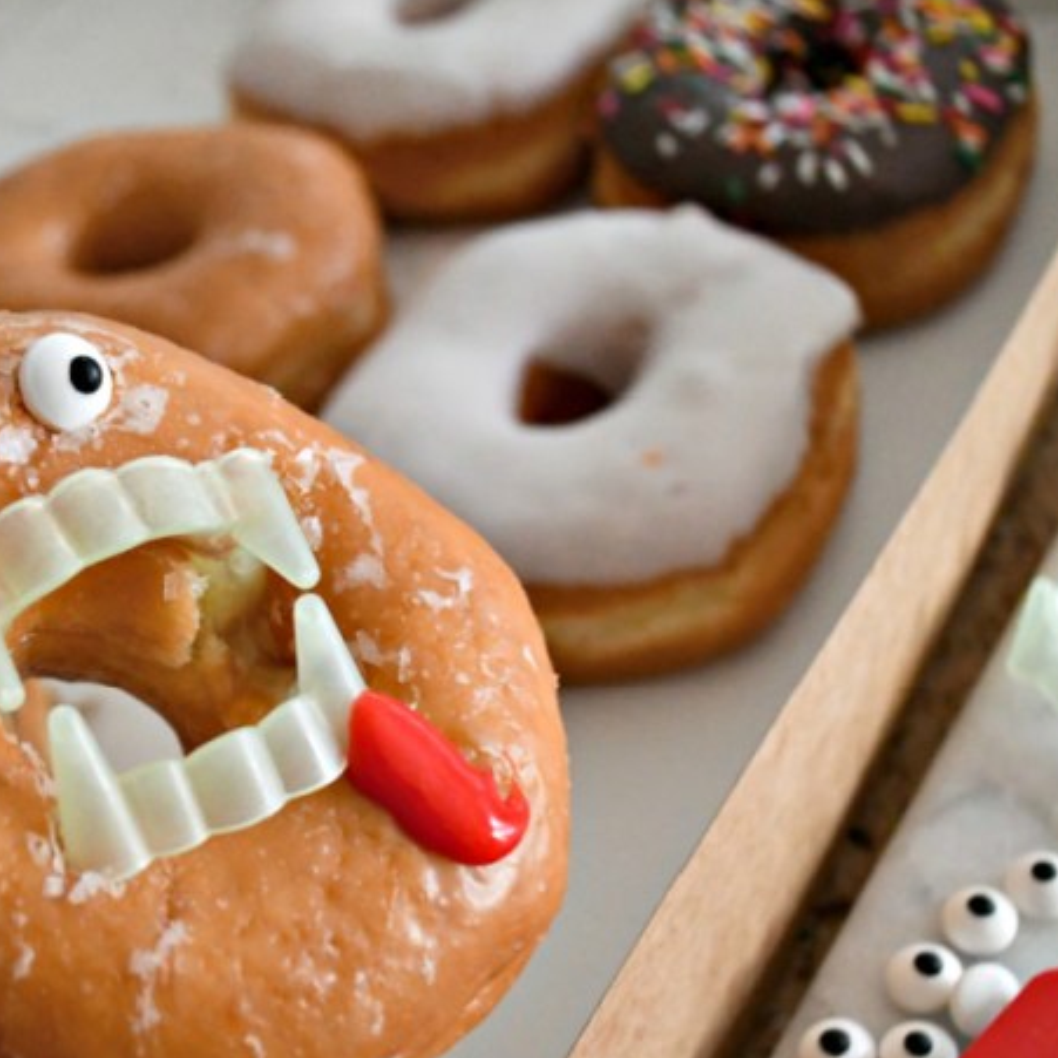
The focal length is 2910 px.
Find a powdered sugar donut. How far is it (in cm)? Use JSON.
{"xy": [625, 423], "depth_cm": 45.7}
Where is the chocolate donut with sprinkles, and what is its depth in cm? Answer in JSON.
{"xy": [829, 111], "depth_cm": 50.5}
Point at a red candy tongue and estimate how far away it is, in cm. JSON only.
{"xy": [430, 784], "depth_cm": 31.6}
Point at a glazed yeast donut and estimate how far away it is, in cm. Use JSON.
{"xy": [8, 810], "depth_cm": 31.2}
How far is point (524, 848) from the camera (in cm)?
33.0
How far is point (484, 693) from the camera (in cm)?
33.2
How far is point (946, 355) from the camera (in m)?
0.501
